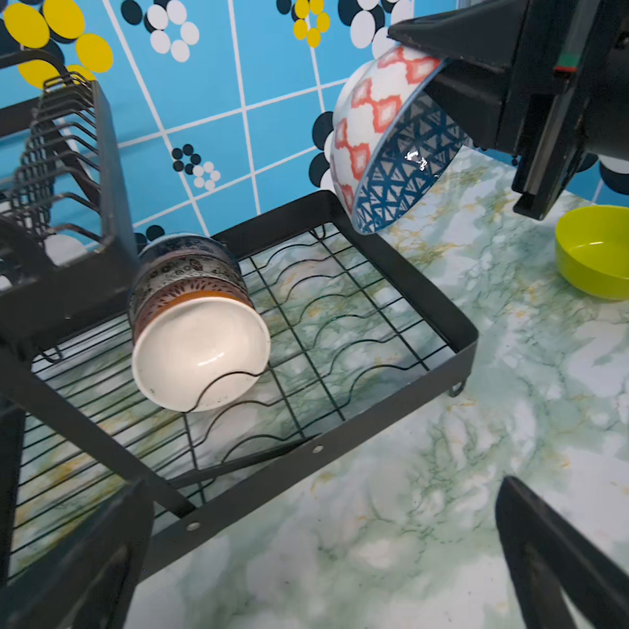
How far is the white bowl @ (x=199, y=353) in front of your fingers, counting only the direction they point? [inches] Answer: Still 9.2 in.
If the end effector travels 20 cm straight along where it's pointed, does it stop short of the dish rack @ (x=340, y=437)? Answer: nope
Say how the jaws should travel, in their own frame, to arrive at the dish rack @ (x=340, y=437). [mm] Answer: Using the gripper's own axes, the move from the fingertips to the dish rack @ (x=340, y=437) is 19 mm to the right, 123 mm down and 133 mm forward.
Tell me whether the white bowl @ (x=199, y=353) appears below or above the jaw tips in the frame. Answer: In the frame, the white bowl @ (x=199, y=353) is above the jaw tips.
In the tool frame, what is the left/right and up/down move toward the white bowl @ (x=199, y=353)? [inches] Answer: It's 4.7 in to the left and 4.8 in down.
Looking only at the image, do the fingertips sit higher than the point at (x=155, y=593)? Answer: Yep.
